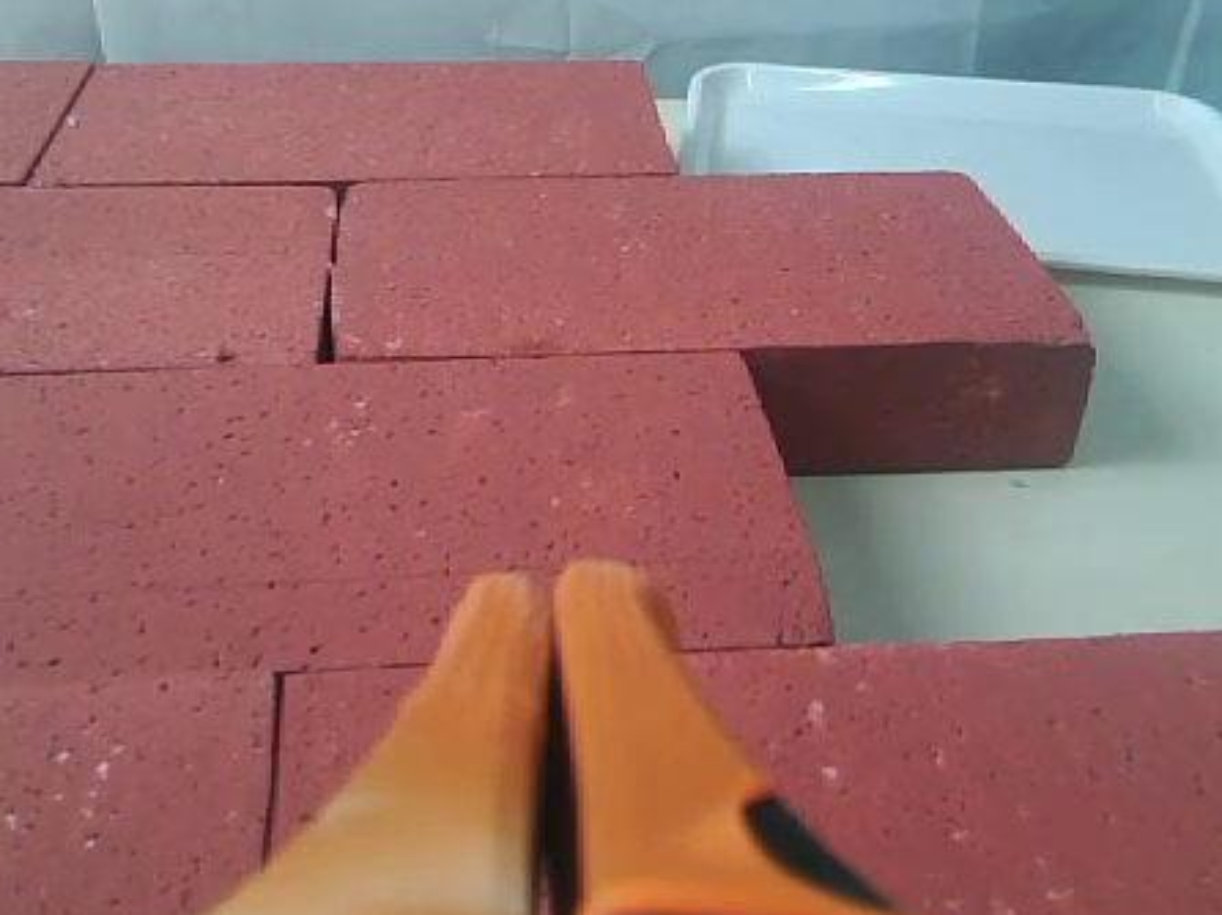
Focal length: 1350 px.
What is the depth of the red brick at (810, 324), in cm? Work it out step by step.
Physical size ≈ 23.1 cm
Endpoints: (335, 324), (1080, 324)
Size in pixels = 1080 − 335 = 745 px
Depth = focal length × physical size ÷ size in pixels = 1350 × 23.1 ÷ 745 = 41.9 cm
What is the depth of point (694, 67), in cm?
75.0
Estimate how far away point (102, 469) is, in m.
0.347
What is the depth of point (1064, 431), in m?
0.434
